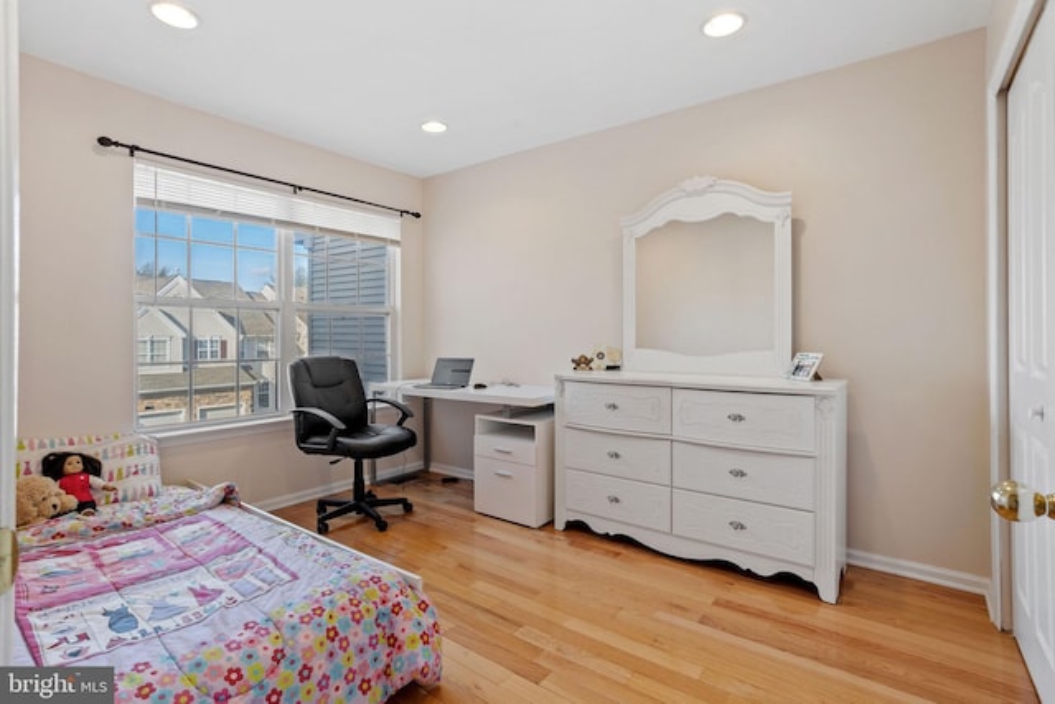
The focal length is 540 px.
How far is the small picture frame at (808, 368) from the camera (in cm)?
256.5
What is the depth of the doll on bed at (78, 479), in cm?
249.0
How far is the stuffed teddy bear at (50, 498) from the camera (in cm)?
229.3
